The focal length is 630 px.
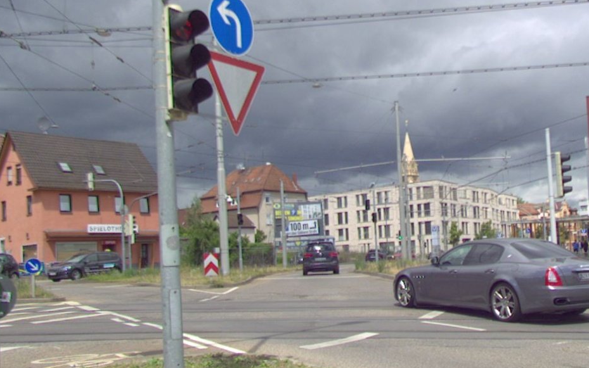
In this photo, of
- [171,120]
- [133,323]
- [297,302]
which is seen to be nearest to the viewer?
[171,120]

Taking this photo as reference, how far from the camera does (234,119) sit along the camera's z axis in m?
6.14

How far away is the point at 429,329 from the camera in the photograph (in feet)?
34.1

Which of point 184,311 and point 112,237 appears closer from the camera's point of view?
point 184,311

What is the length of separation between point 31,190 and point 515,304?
4530 cm

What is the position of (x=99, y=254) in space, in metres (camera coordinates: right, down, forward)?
(-14.79, 5.36, 50.50)

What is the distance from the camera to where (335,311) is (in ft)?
45.7

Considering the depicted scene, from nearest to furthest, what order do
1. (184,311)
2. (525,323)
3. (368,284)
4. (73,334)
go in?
(525,323), (73,334), (184,311), (368,284)

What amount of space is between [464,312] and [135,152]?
164ft

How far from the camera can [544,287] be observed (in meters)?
9.59

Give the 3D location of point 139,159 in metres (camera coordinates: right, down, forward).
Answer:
(-13.35, -2.03, 57.65)

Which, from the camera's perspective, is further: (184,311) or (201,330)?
(184,311)

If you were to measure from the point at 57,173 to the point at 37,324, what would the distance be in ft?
130

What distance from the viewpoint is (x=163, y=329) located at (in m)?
11.5

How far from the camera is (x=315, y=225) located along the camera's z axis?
7421 cm

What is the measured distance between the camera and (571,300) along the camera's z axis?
917 cm

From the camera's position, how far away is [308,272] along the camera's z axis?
1136 inches

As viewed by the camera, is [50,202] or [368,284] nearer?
[368,284]

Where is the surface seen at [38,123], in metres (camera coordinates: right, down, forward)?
(-20.46, -4.63, 54.47)

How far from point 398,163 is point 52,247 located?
85.7ft

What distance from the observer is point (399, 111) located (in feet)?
132

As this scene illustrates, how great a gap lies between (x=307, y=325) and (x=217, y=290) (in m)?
10.1

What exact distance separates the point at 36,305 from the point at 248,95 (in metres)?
13.1
